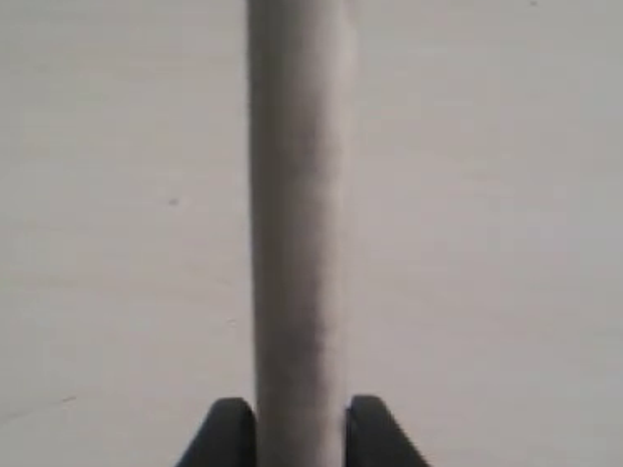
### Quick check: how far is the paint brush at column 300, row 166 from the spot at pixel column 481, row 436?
7.1 inches

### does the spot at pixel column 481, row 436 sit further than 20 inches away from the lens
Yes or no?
no

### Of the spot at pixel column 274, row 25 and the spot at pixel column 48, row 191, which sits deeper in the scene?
the spot at pixel column 48, row 191

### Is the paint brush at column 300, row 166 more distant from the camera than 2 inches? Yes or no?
yes

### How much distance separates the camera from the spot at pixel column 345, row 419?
4.2 inches

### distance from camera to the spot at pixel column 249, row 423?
4.2 inches

